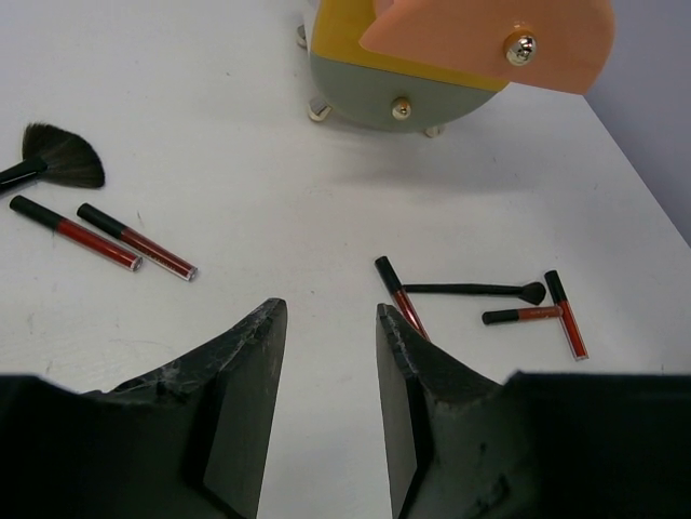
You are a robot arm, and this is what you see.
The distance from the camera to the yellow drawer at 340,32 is 14.6 inches.
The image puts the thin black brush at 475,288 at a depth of 17.5 inches.
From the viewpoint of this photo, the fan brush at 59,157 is 13.9 inches away.
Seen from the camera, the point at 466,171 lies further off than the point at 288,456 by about 8.5 inches.
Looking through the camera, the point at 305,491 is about 12.2 inches away.
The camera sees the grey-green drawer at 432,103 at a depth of 18.2 inches.
